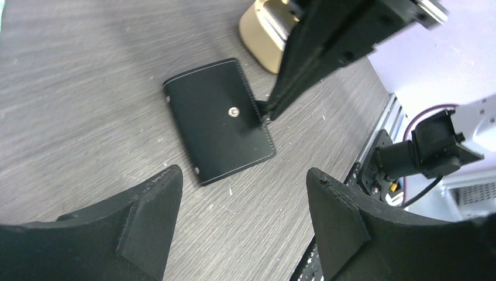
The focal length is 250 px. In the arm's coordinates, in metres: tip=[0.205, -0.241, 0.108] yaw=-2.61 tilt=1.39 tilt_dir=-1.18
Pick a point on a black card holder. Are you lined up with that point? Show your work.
Black card holder: at (223, 131)
Spot straight below the gripper: (176, 202)
Gap right in the picture ≈ 0.022 m
Gap up in the picture ≈ 0.063 m
Picture right, in the arm's axes = (cos(yaw), sin(yaw)) = (cos(-2.61), sin(-2.61)) = (-0.862, -0.507)
Picture up, in the arm's axes = (-sin(yaw), cos(yaw)) = (0.507, -0.862)
Move = gap right × picture right + gap up × picture up = 0.022 × (-0.862, -0.507) + 0.063 × (0.507, -0.862) = (0.013, -0.065) m
Target = tip + move = (0.205, -0.241) + (0.013, -0.065) = (0.218, -0.306) m
Distance to move = √(0.013² + (-0.065)²) = 0.066 m
Lined up (within 0.02 m)? 0.066 ≥ 0.02, so no
